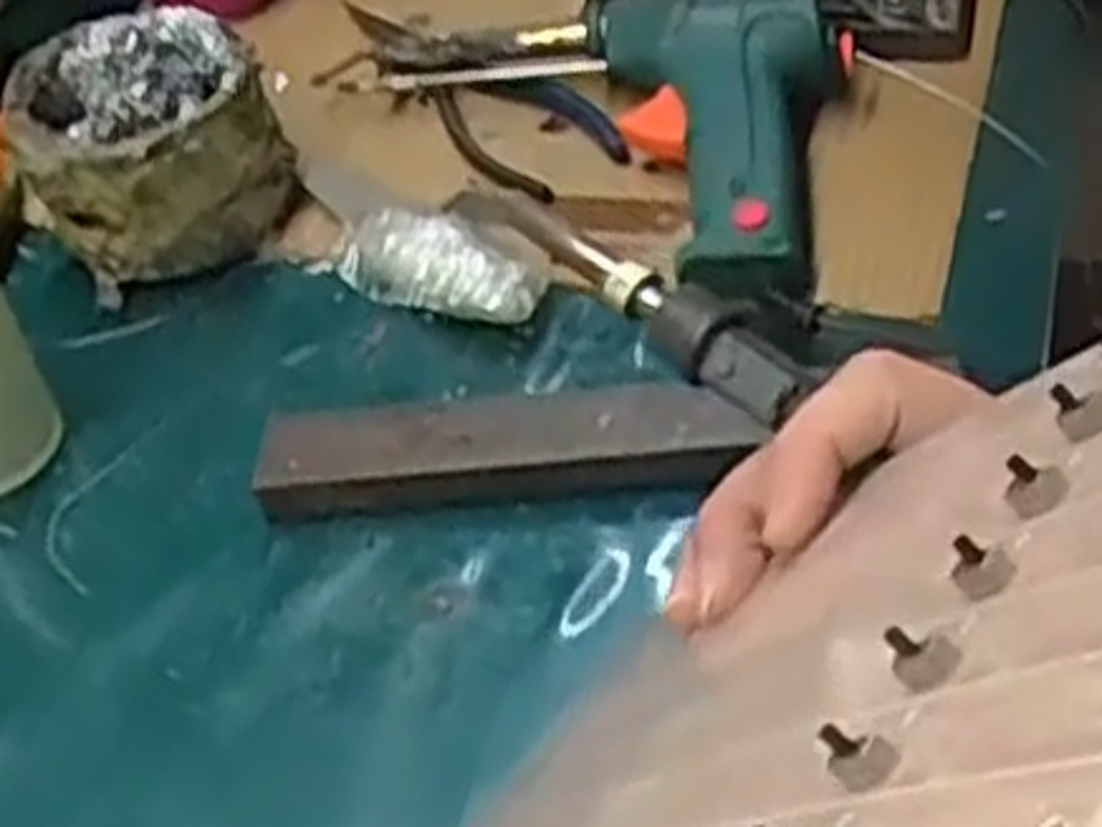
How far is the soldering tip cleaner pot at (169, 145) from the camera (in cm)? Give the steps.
Endpoints: (99, 17), (203, 272)
Actual span ≈ 9.6 cm
Apparent span = sqrt((203 - 99)^2 + (272 - 17)^2) = 275 px
Focal length ≈ 1670 px
Depth = focal length * actual span / apparent span = 1670 * 9.6 / 275 = 58.3 cm
